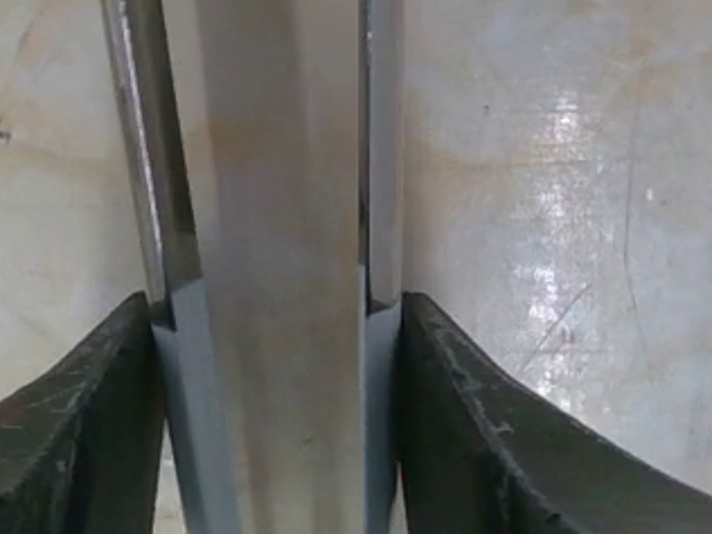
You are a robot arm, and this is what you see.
* **distant one of point (508, 381), point (251, 75):** Point (251, 75)
* **sensor-to-point (267, 120) distance:** 14.4 centimetres
* **estimated 3D distance, point (508, 381) to point (690, 257):** 5.8 centimetres
* **lens-to-point (267, 399) distance:** 15.7 centimetres
* **point (118, 73) distance from lens:** 14.1 centimetres
